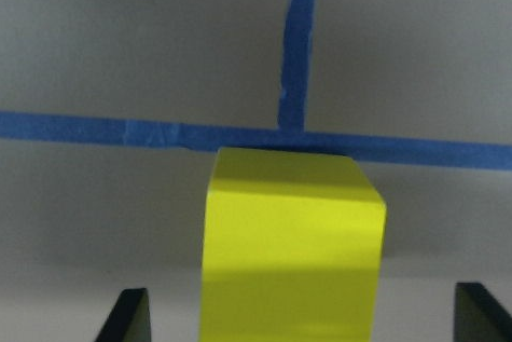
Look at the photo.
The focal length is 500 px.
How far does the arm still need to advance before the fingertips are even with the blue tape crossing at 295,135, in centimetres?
3.2
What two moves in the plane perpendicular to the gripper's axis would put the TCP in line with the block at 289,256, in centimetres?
0.4 left, then 2.1 up
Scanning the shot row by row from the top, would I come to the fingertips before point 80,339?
yes
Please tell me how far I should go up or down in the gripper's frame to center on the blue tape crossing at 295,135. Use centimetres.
4.8 up
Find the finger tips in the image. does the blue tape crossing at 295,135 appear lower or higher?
higher
